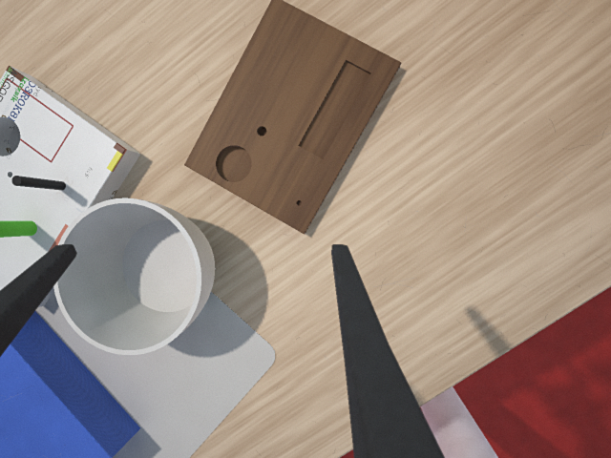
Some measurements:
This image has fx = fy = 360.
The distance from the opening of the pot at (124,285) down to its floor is 5.5 centimetres.
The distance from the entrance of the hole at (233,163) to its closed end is 0.7 centimetres.
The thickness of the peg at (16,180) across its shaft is 0.7 centimetres.
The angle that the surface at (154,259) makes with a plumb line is 90°.
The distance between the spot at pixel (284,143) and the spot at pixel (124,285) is 17.5 centimetres.
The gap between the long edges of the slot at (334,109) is 2.2 centimetres.
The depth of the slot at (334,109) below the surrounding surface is 0.3 centimetres.
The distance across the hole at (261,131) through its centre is 0.8 centimetres.
